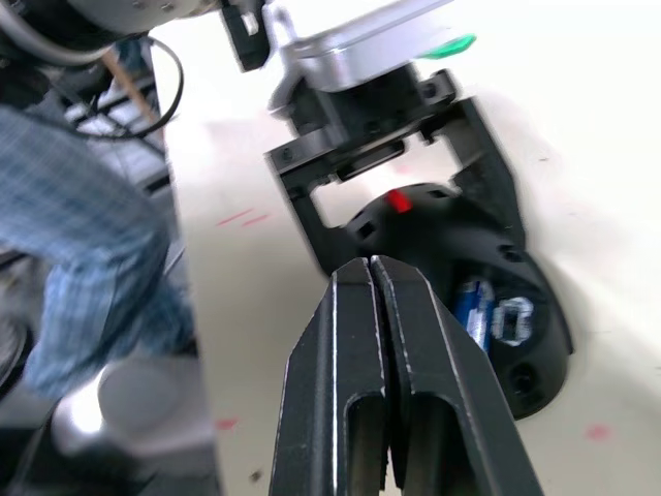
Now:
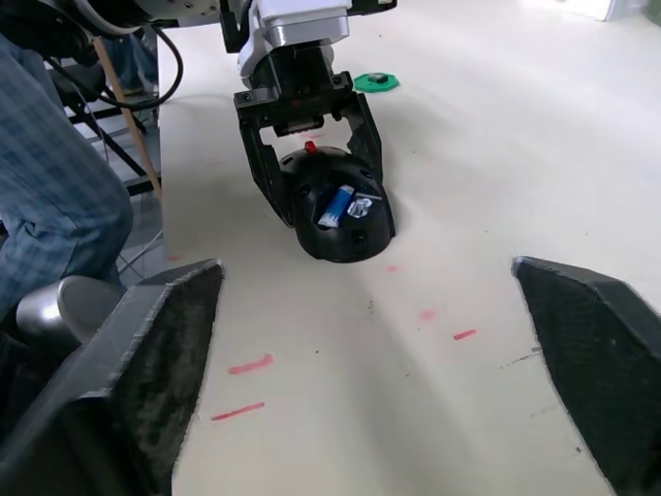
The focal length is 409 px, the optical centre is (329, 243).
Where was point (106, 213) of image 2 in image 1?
[138, 235]
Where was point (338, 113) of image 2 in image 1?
[432, 133]
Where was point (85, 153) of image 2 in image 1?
[100, 175]
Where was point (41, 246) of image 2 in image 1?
[82, 282]
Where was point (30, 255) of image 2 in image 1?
[74, 292]
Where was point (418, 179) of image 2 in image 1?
[571, 216]
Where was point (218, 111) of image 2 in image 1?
[240, 124]
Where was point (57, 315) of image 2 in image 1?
[99, 429]
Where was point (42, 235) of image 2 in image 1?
[79, 271]
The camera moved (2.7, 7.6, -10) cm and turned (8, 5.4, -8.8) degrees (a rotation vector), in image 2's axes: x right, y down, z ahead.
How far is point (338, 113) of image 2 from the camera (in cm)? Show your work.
Match in image 1: (432, 133)
Lens distortion: small
Without the rotation = (432, 133) rotated by (-8, -5.4, 8.8) degrees = (401, 207)
Parallax in y = 207 - 113 = 94 px
Pixels from centre = 207 - 243 = -36 px
Depth = (focal length * move down - pixels from centre * move ahead) / parallax = (409 * 7.6 - (-36) * (-10)) / 94 = (3108.4 - 360) / 94 = 2748.4 / 94 = 29.2 cm
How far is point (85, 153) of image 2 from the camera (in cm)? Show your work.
Match in image 1: (100, 175)
Lens distortion: small
Without the rotation = (100, 175) rotated by (-8, -5.4, 8.8) degrees = (61, 192)
Parallax in y = 192 - 153 = 39 px
Pixels from centre = 192 - 243 = -51 px
Depth = (focal length * move down - pixels from centre * move ahead) / parallax = (409 * 7.6 - (-51) * (-10)) / 39 = (3108.4 - 510) / 39 = 2598.4 / 39 = 66.6 cm
